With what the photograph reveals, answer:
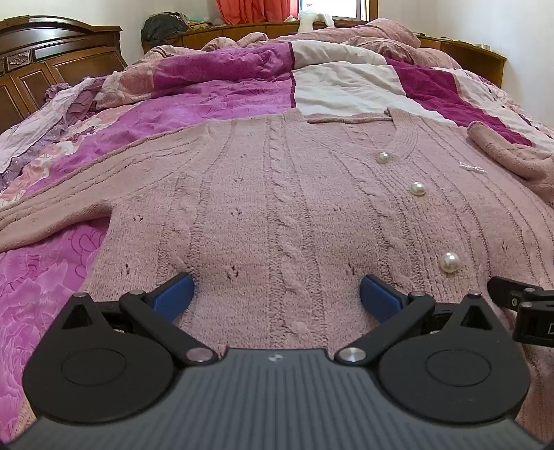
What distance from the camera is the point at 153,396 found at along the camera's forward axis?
0.040 meters

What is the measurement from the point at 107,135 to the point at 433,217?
519 millimetres

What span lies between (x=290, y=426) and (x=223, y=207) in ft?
0.533

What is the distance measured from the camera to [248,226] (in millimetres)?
170

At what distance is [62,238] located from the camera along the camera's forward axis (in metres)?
0.171

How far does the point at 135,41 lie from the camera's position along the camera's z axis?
5.593 ft

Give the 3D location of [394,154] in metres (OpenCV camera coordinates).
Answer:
(0.118, -0.063, 0.236)

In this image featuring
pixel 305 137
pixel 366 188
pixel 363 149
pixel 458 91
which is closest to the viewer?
pixel 366 188

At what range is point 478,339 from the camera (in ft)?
0.163

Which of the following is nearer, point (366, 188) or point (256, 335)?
point (256, 335)

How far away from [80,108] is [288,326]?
0.849 meters

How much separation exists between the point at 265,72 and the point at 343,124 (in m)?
0.418

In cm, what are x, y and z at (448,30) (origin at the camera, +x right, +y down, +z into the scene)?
(183.1, -199.1, 175.2)

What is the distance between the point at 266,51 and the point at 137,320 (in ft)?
2.506

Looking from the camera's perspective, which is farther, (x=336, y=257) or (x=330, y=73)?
(x=330, y=73)

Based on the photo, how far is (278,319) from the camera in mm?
119

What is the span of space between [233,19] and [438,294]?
2.756 m

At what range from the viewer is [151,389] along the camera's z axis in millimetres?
42

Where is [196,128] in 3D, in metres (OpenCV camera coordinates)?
(-0.106, -0.116, 0.315)

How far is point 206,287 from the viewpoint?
0.134 meters

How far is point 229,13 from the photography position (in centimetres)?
192.2

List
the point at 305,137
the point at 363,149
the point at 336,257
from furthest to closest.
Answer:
1. the point at 305,137
2. the point at 363,149
3. the point at 336,257

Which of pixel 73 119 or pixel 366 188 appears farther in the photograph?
pixel 73 119
